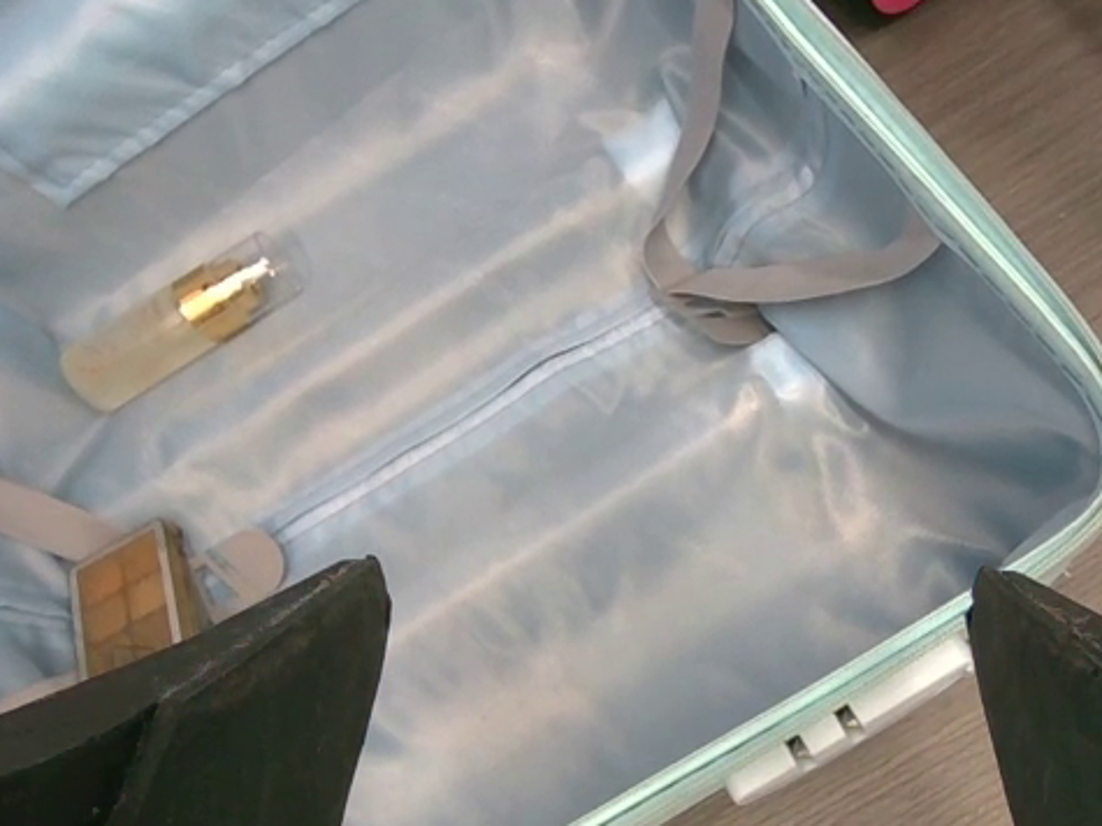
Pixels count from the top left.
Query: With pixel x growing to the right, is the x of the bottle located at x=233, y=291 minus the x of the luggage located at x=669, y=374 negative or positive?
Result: negative
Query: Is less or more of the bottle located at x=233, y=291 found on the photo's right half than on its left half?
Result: less
